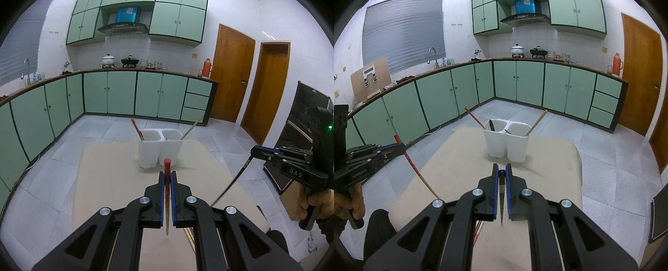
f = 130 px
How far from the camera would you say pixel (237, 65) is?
It's about 1.93 m away.
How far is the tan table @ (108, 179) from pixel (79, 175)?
Around 0.11 m, point to point.
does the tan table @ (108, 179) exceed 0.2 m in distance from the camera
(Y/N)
Y
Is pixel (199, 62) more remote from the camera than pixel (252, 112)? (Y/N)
N
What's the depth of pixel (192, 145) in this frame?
Estimated at 0.63 m.
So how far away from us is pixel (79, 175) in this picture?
Close to 0.36 m.
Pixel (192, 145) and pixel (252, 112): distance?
About 2.52 m apart.
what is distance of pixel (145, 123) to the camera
Around 1.89 m.
